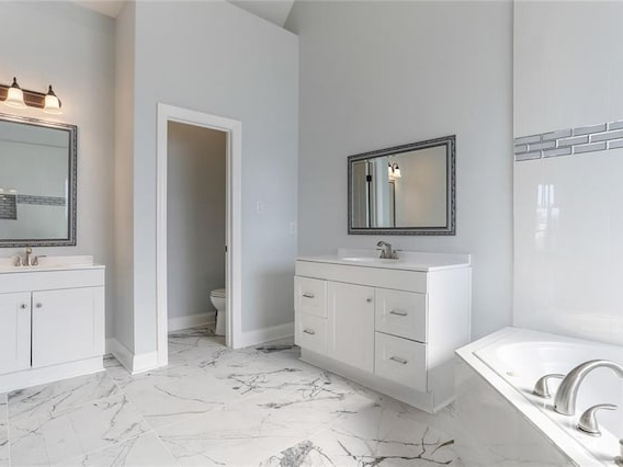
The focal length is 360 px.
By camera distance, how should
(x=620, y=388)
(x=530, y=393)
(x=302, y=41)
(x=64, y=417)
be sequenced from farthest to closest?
1. (x=302, y=41)
2. (x=64, y=417)
3. (x=620, y=388)
4. (x=530, y=393)

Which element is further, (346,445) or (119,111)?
(119,111)

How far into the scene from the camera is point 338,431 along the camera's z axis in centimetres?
186

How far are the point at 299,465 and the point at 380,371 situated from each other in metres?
0.85

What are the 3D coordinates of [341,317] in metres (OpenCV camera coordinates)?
(0.21, 0.58, 2.53)

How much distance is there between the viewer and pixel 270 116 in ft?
11.4

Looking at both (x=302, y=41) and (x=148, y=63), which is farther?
(x=302, y=41)

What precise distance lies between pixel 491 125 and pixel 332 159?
4.62 ft

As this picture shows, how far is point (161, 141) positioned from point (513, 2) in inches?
99.0

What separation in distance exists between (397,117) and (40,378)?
313 centimetres

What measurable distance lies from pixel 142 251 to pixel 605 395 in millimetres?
2810

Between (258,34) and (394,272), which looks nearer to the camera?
(394,272)

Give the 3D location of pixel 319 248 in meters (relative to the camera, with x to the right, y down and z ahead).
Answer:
(0.08, 0.14, 3.45)

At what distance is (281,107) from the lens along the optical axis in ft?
11.7

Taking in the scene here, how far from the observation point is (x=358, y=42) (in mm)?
3085

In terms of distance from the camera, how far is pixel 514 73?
7.12ft

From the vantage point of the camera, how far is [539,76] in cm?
208

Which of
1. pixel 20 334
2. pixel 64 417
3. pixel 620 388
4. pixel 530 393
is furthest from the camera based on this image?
pixel 20 334

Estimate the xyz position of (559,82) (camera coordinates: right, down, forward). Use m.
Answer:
(1.35, -0.82, 2.01)

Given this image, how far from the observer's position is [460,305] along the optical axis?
228 centimetres

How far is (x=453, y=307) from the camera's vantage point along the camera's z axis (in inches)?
87.9

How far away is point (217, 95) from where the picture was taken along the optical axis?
3.11m

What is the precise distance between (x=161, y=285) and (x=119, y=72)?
1821mm
